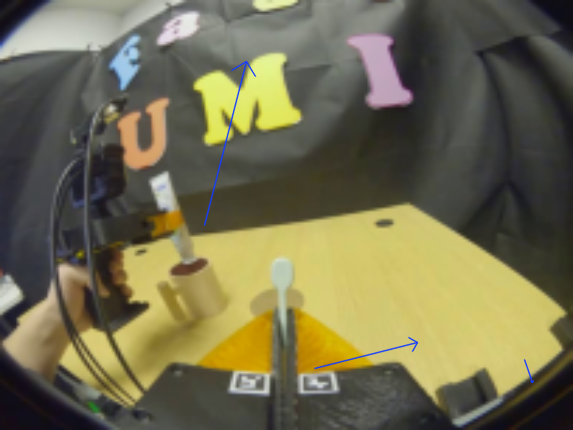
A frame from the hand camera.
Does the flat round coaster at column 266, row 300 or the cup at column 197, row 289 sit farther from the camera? the flat round coaster
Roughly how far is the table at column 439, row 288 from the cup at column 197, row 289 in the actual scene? about 37.0 cm
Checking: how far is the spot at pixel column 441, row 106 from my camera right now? about 53.2 cm
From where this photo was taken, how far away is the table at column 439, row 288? about 28.6 cm
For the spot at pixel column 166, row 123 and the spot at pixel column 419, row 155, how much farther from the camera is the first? about 16.6 cm
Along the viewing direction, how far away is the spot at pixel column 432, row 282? about 30.7 cm
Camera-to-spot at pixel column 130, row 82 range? about 77.9 cm
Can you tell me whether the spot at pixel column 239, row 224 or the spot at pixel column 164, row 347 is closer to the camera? the spot at pixel column 164, row 347
